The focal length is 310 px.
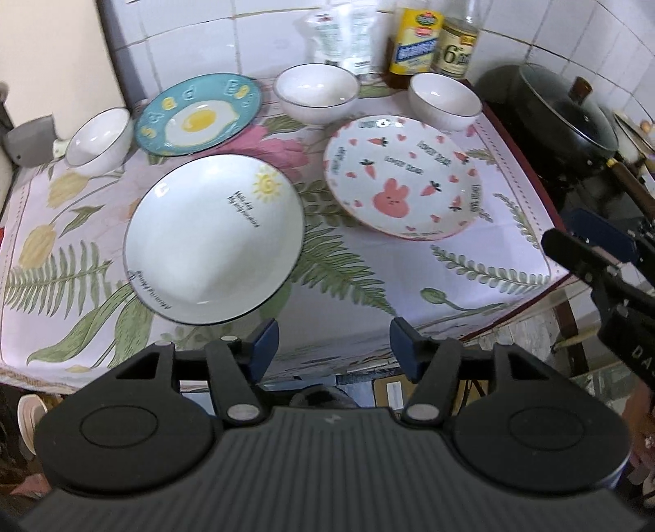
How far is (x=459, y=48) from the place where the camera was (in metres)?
0.405

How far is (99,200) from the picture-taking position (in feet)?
1.109

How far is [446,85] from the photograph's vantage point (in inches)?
16.66

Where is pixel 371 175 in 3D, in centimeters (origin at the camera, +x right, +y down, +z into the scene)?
(5.0, -9.5, 36.9)

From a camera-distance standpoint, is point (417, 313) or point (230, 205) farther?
point (230, 205)

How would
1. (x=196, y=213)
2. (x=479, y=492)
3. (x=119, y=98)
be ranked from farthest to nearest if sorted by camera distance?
(x=119, y=98) → (x=196, y=213) → (x=479, y=492)

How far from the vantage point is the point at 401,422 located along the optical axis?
0.191ft

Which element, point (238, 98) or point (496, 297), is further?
point (238, 98)

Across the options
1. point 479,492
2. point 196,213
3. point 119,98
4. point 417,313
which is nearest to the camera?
point 479,492

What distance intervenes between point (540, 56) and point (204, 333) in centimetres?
82.8

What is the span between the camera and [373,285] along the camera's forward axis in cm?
31.2

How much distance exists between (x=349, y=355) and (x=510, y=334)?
41.94 inches

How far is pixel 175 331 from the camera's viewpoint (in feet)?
0.902

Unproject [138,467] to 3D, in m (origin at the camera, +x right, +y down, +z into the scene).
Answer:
(-0.035, 0.040, 0.037)

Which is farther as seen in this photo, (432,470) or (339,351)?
(339,351)

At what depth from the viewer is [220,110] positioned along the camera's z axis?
412 millimetres

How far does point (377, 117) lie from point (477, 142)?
182 millimetres

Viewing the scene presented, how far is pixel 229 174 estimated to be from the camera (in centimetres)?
34.0

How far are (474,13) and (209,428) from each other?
59.3 cm

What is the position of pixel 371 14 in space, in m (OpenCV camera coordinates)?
(0.065, -0.381, 0.377)

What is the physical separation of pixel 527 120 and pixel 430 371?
0.535m

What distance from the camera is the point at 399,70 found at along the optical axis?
0.444m

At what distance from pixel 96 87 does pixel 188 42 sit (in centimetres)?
17.0
